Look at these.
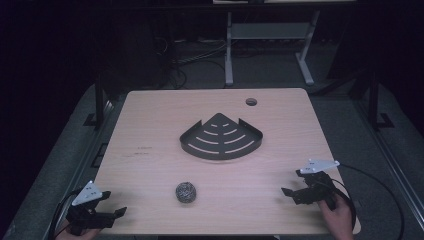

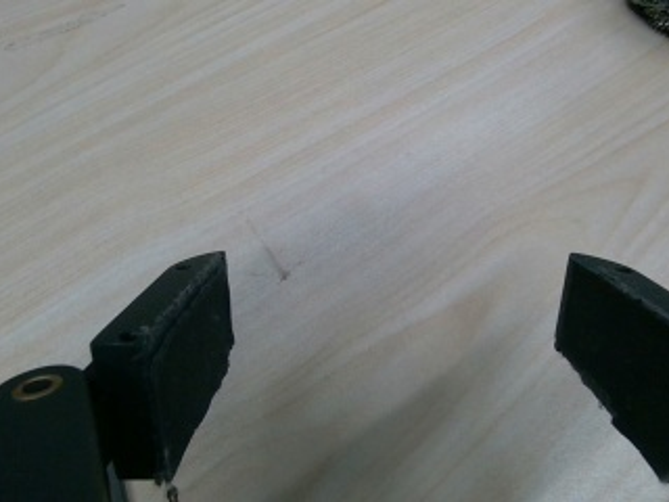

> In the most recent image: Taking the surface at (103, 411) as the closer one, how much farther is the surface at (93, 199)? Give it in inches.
3.5 in
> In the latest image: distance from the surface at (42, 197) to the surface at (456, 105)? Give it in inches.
5.9 in
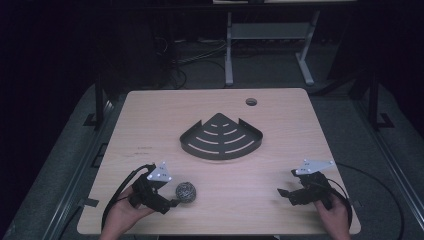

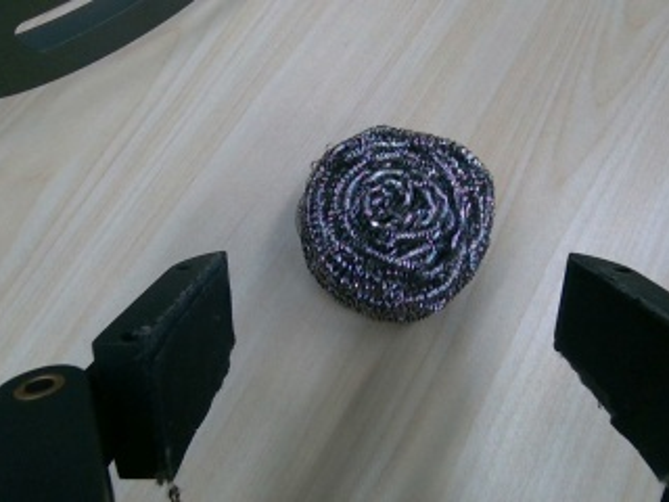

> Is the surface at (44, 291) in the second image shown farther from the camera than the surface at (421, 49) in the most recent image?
Nope
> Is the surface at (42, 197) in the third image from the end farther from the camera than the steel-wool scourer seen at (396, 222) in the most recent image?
Yep
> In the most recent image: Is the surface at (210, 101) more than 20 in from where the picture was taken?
Nope
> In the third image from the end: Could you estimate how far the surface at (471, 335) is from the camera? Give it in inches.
5.2 in
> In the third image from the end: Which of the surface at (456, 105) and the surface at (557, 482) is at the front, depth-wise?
The surface at (557, 482)
